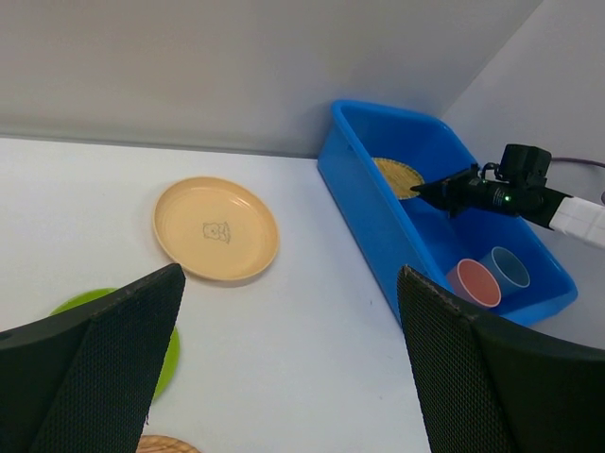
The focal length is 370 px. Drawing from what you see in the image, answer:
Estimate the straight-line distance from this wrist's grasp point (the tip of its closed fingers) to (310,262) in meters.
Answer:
0.497

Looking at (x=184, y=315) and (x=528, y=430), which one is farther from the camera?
(x=184, y=315)

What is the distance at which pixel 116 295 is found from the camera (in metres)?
0.107

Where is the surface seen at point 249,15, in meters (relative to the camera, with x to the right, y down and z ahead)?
(-0.079, -0.317, 0.543)

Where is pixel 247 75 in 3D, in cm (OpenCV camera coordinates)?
(-9.4, -26.4, 62.9)

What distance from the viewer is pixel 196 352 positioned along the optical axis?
0.466 meters

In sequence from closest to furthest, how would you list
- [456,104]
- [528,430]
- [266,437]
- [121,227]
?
[528,430] → [266,437] → [121,227] → [456,104]

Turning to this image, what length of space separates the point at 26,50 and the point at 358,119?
1.853ft

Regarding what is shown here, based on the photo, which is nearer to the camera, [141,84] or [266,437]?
[266,437]

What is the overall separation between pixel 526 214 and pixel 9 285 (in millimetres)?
730

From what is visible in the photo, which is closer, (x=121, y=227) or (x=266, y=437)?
(x=266, y=437)

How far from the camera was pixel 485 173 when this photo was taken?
0.711m

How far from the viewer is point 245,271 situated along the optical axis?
0.566 meters

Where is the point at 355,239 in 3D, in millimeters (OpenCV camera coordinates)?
(105, 18, 733)

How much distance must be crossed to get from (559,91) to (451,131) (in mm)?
229

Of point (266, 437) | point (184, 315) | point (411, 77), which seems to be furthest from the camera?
point (411, 77)

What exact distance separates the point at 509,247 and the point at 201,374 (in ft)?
2.203

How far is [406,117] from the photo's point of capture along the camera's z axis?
33.06 inches

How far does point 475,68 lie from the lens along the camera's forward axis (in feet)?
2.737

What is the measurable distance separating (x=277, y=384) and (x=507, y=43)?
2.737 feet

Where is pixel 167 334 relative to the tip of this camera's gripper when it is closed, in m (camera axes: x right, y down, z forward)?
(-0.042, 0.021, -0.017)

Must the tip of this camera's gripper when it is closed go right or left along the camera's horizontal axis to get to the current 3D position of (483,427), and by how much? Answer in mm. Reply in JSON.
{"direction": "right", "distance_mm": 44}

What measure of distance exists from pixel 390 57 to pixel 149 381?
74.1 centimetres

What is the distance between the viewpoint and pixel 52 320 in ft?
0.293

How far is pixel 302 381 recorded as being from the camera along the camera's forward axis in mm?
505

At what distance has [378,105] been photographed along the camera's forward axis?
800 millimetres

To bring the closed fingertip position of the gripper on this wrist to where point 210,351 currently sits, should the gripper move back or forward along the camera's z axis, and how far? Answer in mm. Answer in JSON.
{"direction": "forward", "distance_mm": 325}
